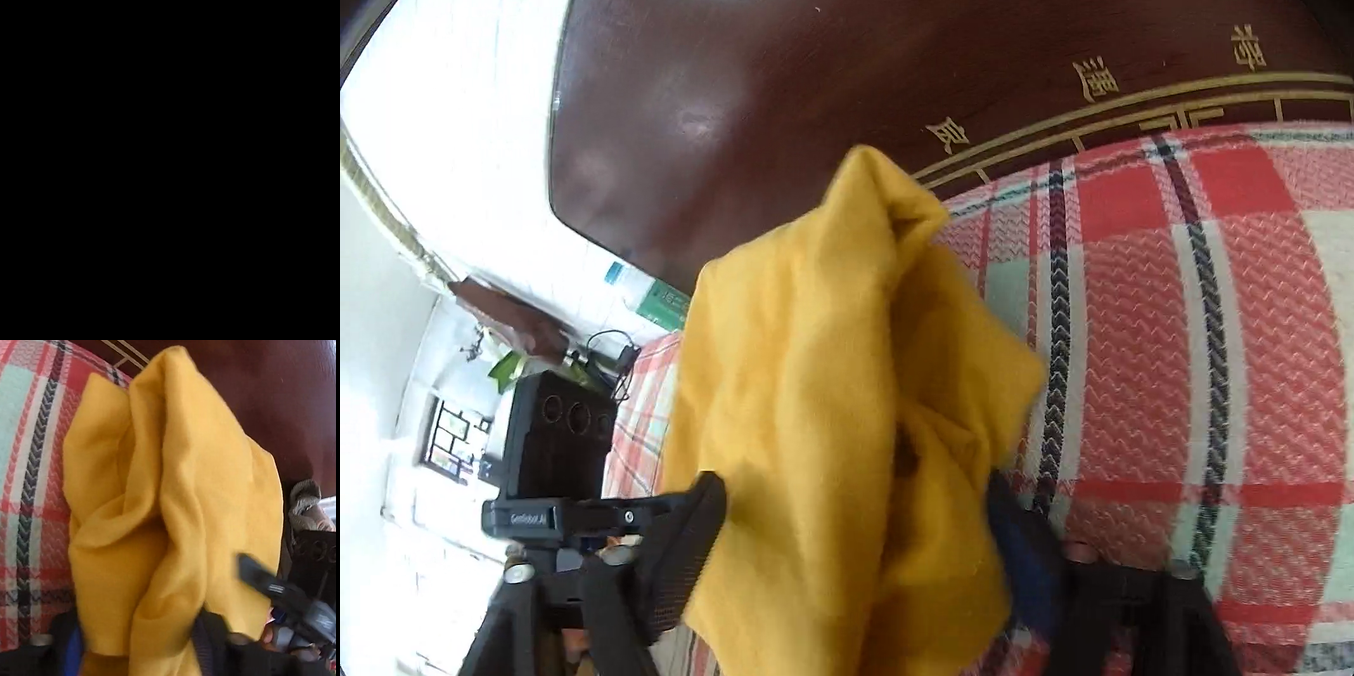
Which of the crumpled yellow garment @ column 171, row 530 and the spot at pixel column 48, row 670 is the camera farther from?
the crumpled yellow garment @ column 171, row 530
Which of the dark wooden headboard @ column 266, row 365 and the spot at pixel column 114, row 629 is the camera farther from?
the dark wooden headboard @ column 266, row 365
Which of the spot at pixel column 192, row 535 and the spot at pixel column 224, row 377 is the camera farther from?
the spot at pixel column 224, row 377
Which of the spot at pixel column 240, row 400 and the spot at pixel column 238, row 560 is the camera farther from?
the spot at pixel column 240, row 400
distance camera the spot at pixel column 75, row 476
approximately 11.9 centimeters
